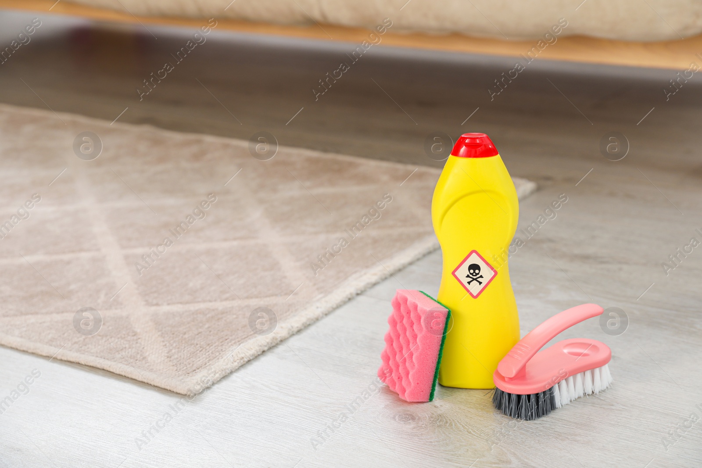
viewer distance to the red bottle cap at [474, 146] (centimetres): 77.6
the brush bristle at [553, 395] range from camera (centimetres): 79.1
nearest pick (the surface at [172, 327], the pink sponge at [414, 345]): pink sponge at [414, 345]
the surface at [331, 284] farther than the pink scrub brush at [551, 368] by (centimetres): 21.9
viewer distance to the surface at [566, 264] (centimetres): 104.5
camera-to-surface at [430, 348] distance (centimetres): 78.5
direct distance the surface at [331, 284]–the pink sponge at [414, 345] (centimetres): 22.7
